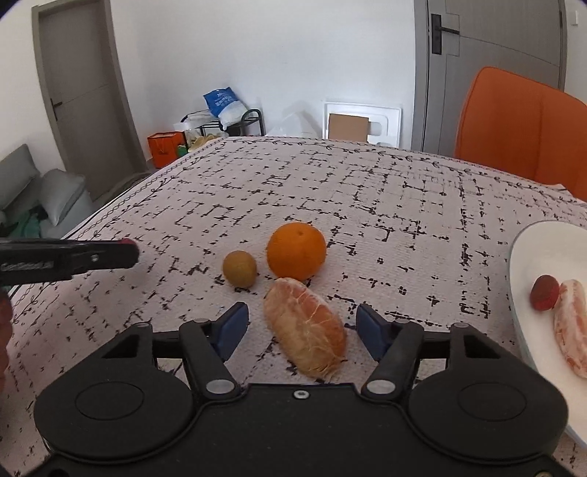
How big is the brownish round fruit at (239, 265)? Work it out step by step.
Real span ≈ 2.6 cm
Edges: (239, 250), (239, 287)
Span in pixels = 287 − 250 = 37 px
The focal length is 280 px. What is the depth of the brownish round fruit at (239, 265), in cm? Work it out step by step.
Depth = focal length × real span / span in pixels = 280 × 2.6 / 37 = 19.7 cm
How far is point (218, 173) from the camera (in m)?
0.350
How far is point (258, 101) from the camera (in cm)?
169.4
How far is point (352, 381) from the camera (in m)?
0.134
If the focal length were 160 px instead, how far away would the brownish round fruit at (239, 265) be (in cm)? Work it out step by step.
Depth = focal length × real span / span in pixels = 160 × 2.6 / 37 = 11.2 cm
